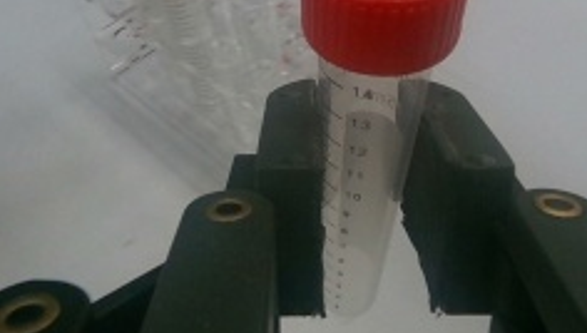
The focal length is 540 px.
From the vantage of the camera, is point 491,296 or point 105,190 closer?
point 491,296

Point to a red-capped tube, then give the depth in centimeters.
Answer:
(369, 120), 7.7 centimeters

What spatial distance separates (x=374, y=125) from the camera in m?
0.08

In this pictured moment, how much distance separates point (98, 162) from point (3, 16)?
0.554 feet

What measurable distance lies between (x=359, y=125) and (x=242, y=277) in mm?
28

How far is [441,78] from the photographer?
295 millimetres

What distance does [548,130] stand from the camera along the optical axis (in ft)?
0.87

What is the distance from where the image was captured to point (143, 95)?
315 millimetres

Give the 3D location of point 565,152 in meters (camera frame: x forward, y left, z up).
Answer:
(0.256, -0.133, 0.007)

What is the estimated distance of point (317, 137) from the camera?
81 mm

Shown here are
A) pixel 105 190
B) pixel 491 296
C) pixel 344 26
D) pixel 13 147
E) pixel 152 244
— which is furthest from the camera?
pixel 13 147

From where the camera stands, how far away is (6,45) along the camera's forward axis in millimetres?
360

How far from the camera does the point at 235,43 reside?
227mm

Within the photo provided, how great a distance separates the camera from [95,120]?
1.014ft

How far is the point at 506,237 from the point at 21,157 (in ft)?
0.94

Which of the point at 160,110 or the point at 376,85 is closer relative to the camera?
the point at 376,85

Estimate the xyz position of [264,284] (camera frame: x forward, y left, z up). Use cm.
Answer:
(6.2, 0.3, -1.3)

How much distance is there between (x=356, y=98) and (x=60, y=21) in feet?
1.15
